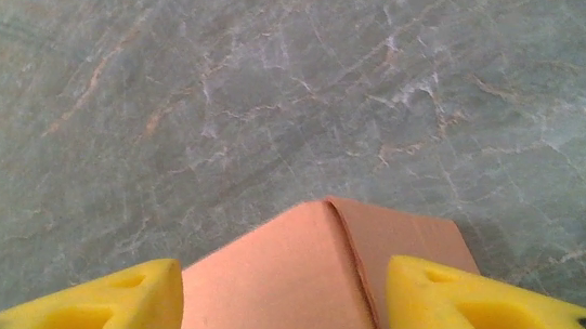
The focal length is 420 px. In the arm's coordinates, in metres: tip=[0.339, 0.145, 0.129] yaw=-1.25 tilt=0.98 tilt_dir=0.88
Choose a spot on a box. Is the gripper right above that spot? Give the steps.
Box: pixel (287, 304)
Where the gripper would land: (310, 274)
Offset right in the image ≈ -0.007 m
Offset up in the image ≈ -0.007 m
Image right, in the arm's axes = (cos(yaw), sin(yaw)) = (cos(-1.25), sin(-1.25)) = (0.315, -0.949)
Image up, in the arm's axes = (-sin(yaw), cos(yaw)) = (0.949, 0.315)
Move = offset right × image right + offset up × image up = -0.007 × (0.315, -0.949) + (-0.007) × (0.949, 0.315) = (-0.009, 0.004) m
Goal = tip + move = (0.339, 0.145) + (-0.009, 0.004) = (0.330, 0.149) m
Length of the move = √((-0.009)² + 0.004²) = 0.010 m
Lined up (within 0.02 m)? 0.010 < 0.02, so yes
